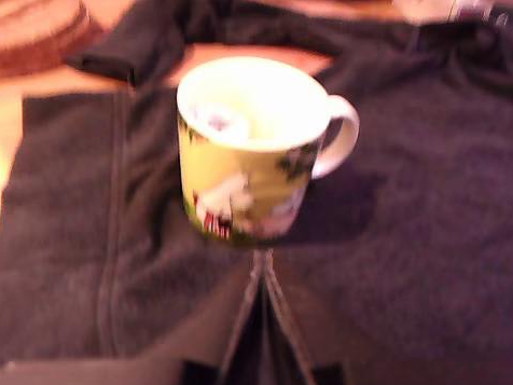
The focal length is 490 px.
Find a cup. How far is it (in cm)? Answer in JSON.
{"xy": [254, 117], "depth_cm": 29.4}
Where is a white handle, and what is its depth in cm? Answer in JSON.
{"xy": [333, 154], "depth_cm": 30.9}
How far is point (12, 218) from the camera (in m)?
0.28
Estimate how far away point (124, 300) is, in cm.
23.1
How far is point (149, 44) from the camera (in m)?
0.42
